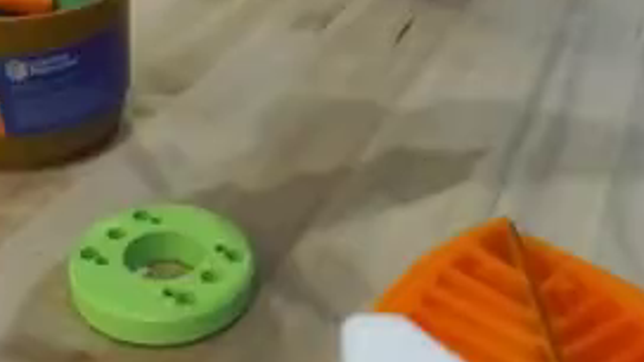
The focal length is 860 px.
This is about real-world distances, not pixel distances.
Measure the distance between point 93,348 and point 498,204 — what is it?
0.803 feet

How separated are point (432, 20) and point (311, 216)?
29.9 centimetres

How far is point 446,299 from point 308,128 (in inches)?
16.70

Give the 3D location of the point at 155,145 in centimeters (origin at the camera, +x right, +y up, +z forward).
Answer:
(-10.4, 2.2, 53.7)

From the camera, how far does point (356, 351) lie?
127 mm

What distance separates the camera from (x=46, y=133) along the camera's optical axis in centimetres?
49.0

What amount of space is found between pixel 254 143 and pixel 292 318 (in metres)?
0.163

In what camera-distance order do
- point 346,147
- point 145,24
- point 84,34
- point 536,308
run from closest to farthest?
point 536,308 → point 84,34 → point 346,147 → point 145,24

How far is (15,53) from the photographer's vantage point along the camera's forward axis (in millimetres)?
451

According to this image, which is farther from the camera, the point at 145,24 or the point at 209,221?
the point at 145,24

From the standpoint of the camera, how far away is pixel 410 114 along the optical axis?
0.586m

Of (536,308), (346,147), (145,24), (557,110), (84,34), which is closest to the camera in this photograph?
(536,308)

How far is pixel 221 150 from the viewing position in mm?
536

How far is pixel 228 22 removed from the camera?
0.697 m

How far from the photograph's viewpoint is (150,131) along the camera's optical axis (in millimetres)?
550

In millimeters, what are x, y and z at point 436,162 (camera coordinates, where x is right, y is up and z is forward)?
(71, 12, 539)

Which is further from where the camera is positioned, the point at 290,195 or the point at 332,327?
the point at 290,195

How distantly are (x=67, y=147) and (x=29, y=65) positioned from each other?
62 millimetres

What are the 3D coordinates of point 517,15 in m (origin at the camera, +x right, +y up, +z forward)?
(0.164, 0.139, 0.735)

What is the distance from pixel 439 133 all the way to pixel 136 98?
20.5 centimetres

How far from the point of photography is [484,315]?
0.141m

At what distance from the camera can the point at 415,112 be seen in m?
0.589

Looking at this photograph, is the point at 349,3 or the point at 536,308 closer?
the point at 536,308
